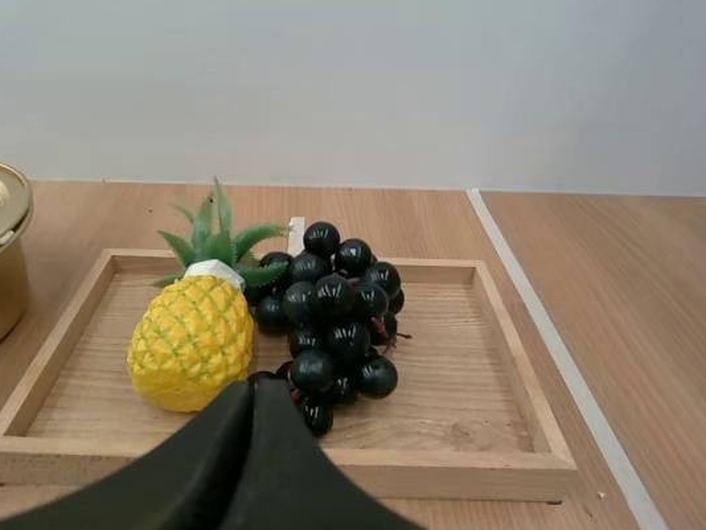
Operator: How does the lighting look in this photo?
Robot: The scene is lit fairly evenly, with small bright reflections on the shiny dark surfaces.
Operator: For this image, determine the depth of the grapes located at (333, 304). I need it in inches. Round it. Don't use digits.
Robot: nine inches
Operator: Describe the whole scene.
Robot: A yellow pineapple with green leaves and a bunch of dark grapes sit next to each other in a shallow wooden tray on a wood-grain table. Part of a gold-coloured container shows at the left edge, and a plain pale wall is behind the table. Dark gripper fingers reach in from the bottom of the view.
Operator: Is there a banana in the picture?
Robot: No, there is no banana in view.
